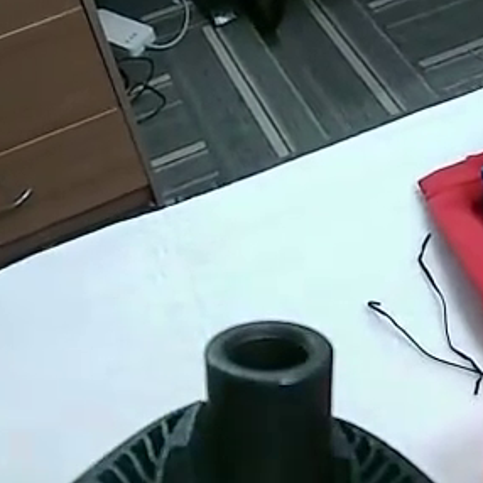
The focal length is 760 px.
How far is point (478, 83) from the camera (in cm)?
135.3
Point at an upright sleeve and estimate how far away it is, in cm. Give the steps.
Pixel: (271, 409)
Opposite edges: (203, 446), (333, 449)
Size in pixels = √((333 − 203)² + (449 − 446)²) = 130 px
Real size ≈ 2.2 cm
Distance from the camera = focal length × real size ÷ size in pixels = 760 × 2.2 ÷ 130 = 12.9 cm
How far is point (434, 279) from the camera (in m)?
0.39
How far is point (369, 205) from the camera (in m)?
0.43
